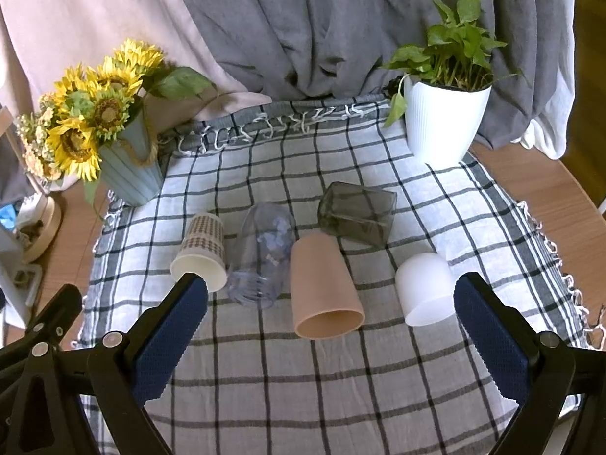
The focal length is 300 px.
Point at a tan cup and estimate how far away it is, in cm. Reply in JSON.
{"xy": [324, 297], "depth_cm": 28.3}
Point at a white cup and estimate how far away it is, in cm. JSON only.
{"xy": [424, 279], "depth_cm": 29.2}
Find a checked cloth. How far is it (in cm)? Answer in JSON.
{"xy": [258, 405], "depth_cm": 26.0}
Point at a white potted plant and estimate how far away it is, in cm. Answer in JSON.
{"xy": [441, 98], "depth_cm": 38.5}
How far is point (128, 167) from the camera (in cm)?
41.8
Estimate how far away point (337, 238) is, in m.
0.41
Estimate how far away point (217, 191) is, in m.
0.49
